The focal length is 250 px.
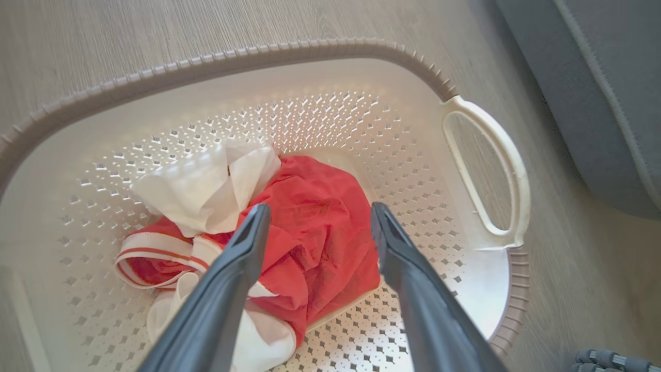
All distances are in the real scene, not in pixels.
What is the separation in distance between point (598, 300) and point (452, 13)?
1.745 ft

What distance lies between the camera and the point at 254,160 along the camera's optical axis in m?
0.222

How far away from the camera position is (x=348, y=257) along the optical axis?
0.243 metres

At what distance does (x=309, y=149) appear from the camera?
0.922ft

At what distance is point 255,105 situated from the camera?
0.618 feet

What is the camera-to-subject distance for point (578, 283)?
38.2 centimetres

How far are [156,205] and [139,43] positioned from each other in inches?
8.49

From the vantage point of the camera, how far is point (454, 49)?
15.72 inches

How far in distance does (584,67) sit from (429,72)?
298 millimetres

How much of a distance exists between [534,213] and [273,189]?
1.314 ft

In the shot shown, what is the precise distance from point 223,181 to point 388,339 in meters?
0.183

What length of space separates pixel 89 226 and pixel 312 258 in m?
0.165

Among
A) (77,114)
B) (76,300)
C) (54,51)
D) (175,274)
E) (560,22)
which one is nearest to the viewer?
(77,114)

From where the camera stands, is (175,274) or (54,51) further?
(54,51)

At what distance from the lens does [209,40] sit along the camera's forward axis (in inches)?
12.03

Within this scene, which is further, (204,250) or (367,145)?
(367,145)

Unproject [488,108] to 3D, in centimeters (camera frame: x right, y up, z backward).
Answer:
(25.3, 10.9, -39.4)

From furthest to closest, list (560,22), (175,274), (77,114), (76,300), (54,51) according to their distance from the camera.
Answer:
(560,22)
(54,51)
(175,274)
(76,300)
(77,114)

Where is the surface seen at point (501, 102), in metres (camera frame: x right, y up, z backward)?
(0.281, 0.123, -0.404)

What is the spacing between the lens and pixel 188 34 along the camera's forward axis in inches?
11.84

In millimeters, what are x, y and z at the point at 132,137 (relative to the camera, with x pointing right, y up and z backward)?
(-122, 26, -156)

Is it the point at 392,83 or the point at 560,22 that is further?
the point at 560,22

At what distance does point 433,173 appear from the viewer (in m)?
0.218
